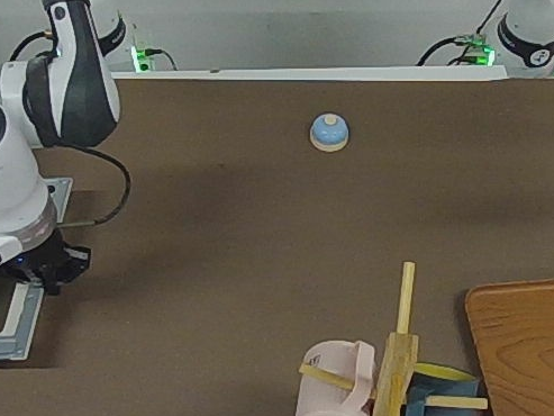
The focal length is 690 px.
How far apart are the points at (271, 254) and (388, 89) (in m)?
0.406
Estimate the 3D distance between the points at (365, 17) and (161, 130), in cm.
94.0
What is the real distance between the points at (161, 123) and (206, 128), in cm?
7.9
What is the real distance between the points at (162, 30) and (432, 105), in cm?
99.6
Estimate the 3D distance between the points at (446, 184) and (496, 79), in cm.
26.7
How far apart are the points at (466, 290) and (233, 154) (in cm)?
43.6
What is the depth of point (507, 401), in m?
0.897
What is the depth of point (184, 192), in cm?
109.4
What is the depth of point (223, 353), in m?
0.938
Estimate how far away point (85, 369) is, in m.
0.920
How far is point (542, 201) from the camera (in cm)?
109.3
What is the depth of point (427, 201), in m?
1.092
